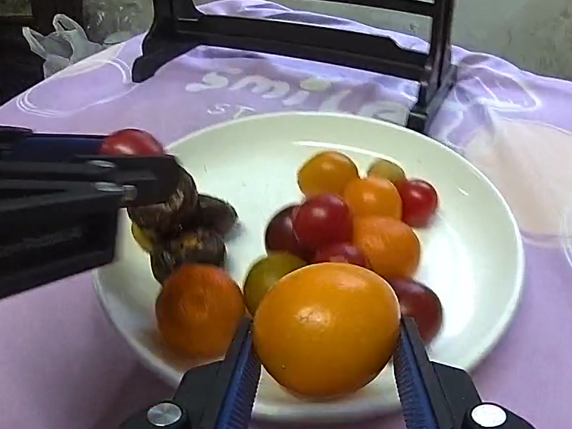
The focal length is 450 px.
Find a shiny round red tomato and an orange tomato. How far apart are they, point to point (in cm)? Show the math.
Shiny round red tomato: at (323, 222), depth ≈ 22.1 cm
Orange tomato: at (327, 320), depth ≈ 10.2 cm
Offset across the image ≈ 2.1 cm
Depth offset = 22.1 − 10.2 = 11.9 cm
Distance = √(offset across the image² + depth offset²) = √(2.1² + 11.9²) = 12.1 cm
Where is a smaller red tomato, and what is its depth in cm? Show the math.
Pixel: (420, 198)
Edge pixels: (414, 179), (423, 225)
Size in pixels = √((423 − 414)² + (225 − 179)²) = 47 px
True size ≈ 3.1 cm
Distance = focal length × true size / size in pixels = 450 × 3.1 / 47 = 29.7 cm
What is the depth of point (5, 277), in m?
0.07
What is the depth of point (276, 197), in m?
0.32
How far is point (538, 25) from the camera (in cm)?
87.4
